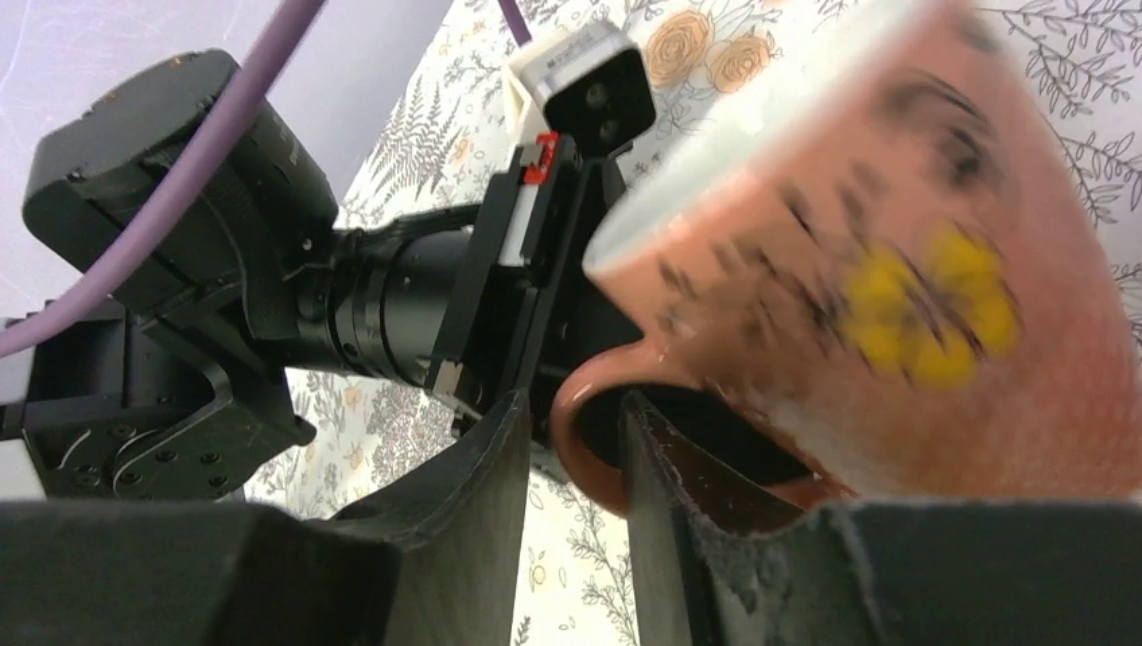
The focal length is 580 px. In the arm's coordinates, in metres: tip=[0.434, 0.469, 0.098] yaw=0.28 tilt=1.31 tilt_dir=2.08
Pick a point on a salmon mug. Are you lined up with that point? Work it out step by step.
Salmon mug: at (850, 261)
Where the gripper would land if lowered vertically: (573, 401)
Offset right in the image ≈ 0.073 m
Offset up in the image ≈ 0.012 m
Image right, in the arm's axes = (cos(yaw), sin(yaw)) = (cos(0.28), sin(0.28)) = (0.961, 0.276)
Image up, in the arm's axes = (-sin(yaw), cos(yaw)) = (-0.276, 0.961)
Move = offset right * image right + offset up * image up = 0.073 * (0.961, 0.276) + 0.012 * (-0.276, 0.961) = (0.067, 0.032) m
Goal = tip + move = (0.434, 0.469) + (0.067, 0.032) = (0.501, 0.501) m
Length of the move = sqrt(0.067^2 + 0.032^2) = 0.074 m
Lined up (within 0.02 m)? 0.074 >= 0.02, so no
